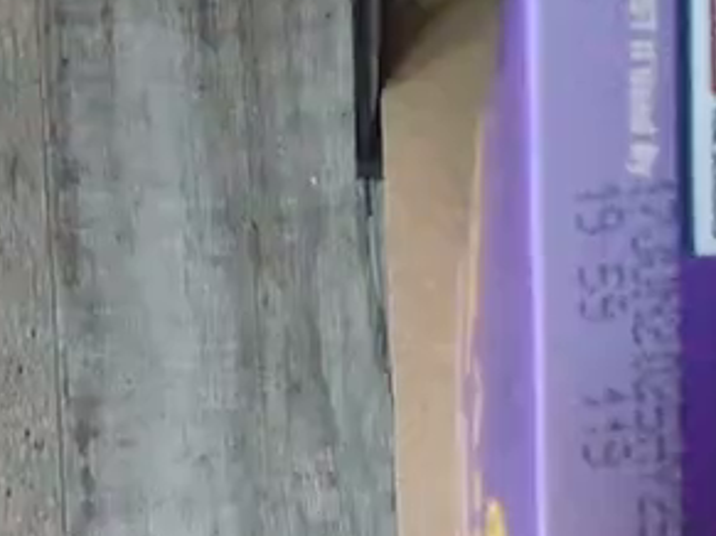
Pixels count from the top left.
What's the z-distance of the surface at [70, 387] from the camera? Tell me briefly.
Roughly 16 inches from the viewpoint.
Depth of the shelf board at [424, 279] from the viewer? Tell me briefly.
About 13 inches from the camera.
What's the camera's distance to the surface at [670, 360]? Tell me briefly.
Close to 5 inches.
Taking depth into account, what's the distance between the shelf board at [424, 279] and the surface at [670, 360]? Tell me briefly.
Approximately 8 inches.
